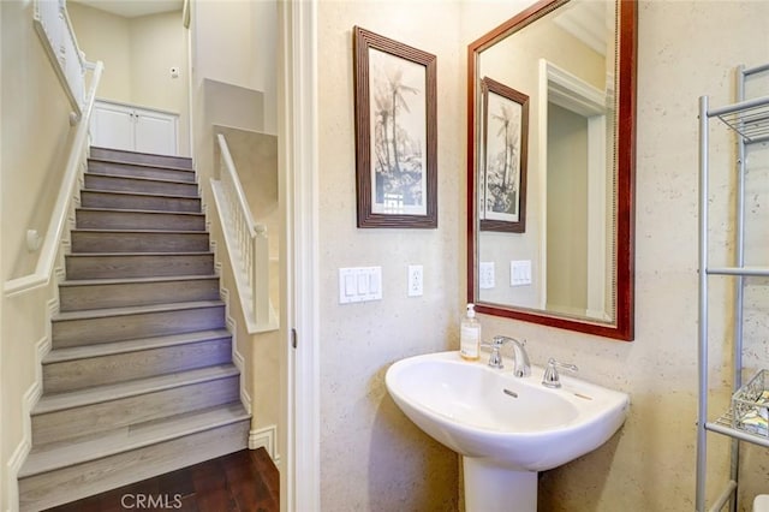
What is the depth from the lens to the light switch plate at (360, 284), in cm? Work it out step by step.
Opposite edges: (338, 284), (382, 284)
True size parallel to the image plane: about 14.7 cm
Apparent size = 382 - 338 = 44 px
Focal length: about 360 px
Distance = focal length * true size / apparent size = 360 * 14.7 / 44 = 120.3 cm
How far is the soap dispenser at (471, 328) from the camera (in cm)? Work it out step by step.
Opposite edges: (471, 303), (469, 360)
True size parallel to the image plane: about 20.2 cm
Apparent size = sqrt((471 - 469)^2 + (360 - 303)^2) = 57 px
Distance = focal length * true size / apparent size = 360 * 20.2 / 57 = 127.6 cm
